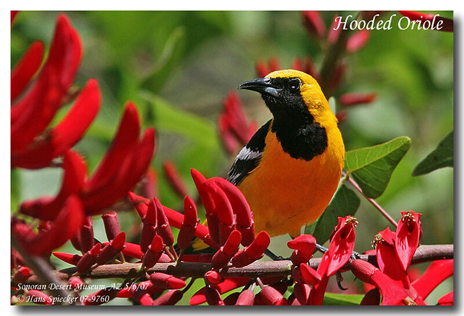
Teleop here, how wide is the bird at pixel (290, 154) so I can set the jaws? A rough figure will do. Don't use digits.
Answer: Six centimetres.
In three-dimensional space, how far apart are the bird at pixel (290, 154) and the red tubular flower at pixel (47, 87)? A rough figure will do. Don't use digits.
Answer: Twenty-one centimetres.
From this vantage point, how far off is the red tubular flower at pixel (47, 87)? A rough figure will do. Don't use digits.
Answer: Thirty-seven centimetres.
